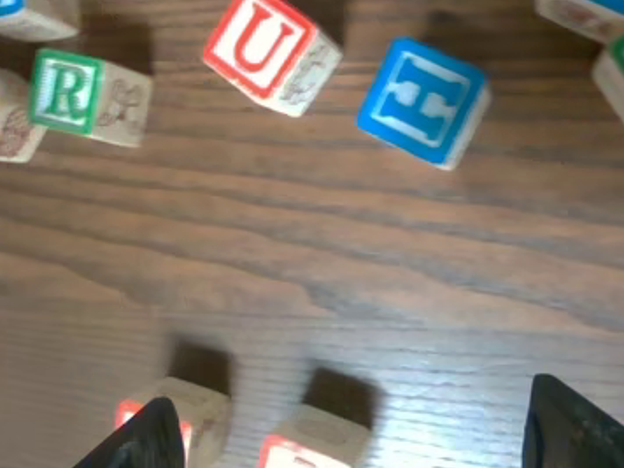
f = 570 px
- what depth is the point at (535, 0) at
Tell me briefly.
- About 18.2 centimeters from the camera.
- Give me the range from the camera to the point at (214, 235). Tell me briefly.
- It's about 22.6 centimeters away.
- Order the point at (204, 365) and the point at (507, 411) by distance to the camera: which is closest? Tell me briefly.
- The point at (507, 411) is in front.
